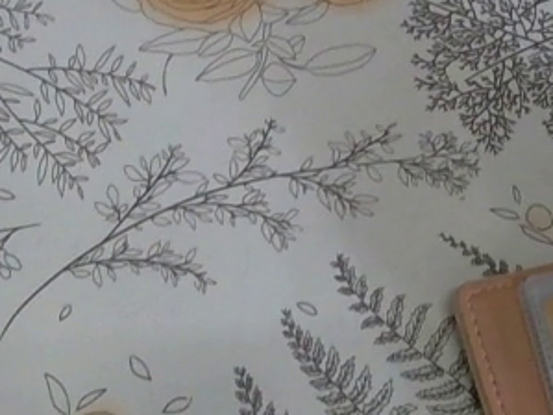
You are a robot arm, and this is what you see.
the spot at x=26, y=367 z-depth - 6.4 inches
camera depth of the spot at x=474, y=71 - 8.1 inches
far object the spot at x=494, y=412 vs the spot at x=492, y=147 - the spot at x=492, y=147
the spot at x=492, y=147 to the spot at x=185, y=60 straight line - 3.4 inches
